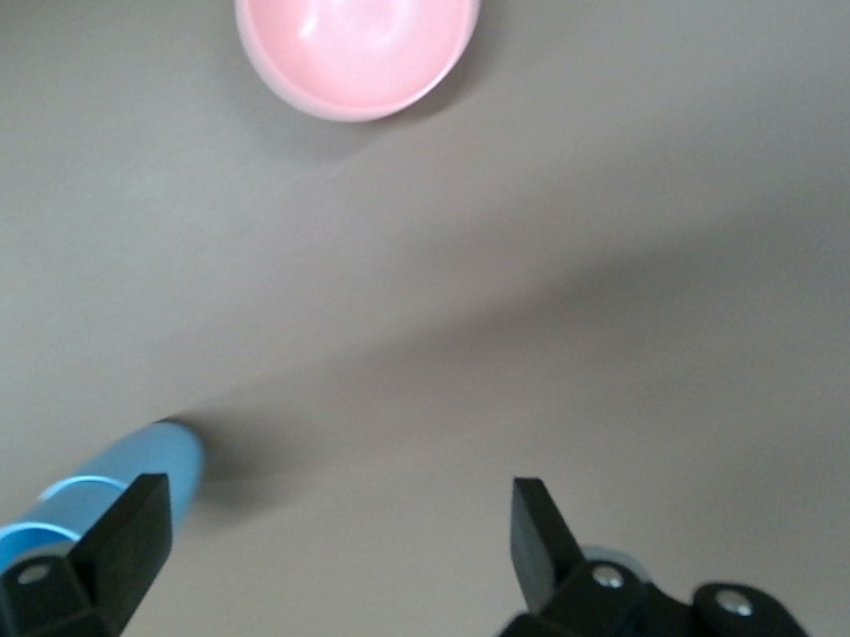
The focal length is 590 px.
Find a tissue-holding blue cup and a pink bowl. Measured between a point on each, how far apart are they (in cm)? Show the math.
Tissue-holding blue cup: at (79, 499), depth ≈ 32.4 cm
Pink bowl: at (358, 2), depth ≈ 37.5 cm
Offset across the image ≈ 33.7 cm
Depth offset = 37.5 − 32.4 = 5.1 cm
Total distance = √(offset across the image² + depth offset²) = √(33.7² + 5.1²) = 34.1 cm
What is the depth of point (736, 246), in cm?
39.9
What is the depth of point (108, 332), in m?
0.432
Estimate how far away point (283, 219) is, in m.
0.411
